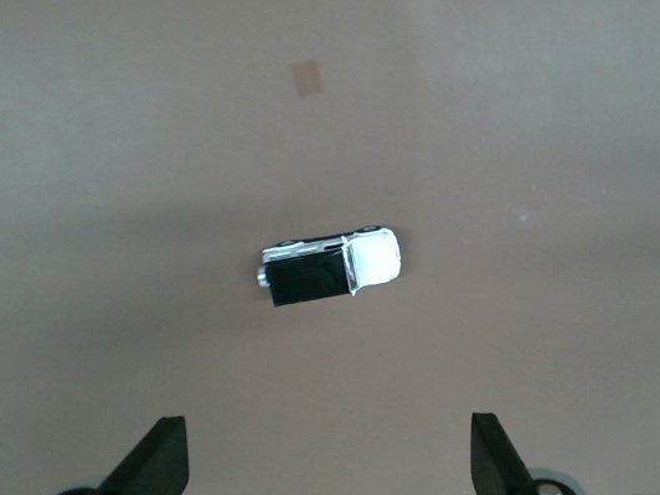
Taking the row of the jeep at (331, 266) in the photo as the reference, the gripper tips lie below it.
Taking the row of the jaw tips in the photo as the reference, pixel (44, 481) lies below it.
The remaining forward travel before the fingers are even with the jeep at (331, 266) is 10.5 inches.
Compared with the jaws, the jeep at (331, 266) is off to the left.
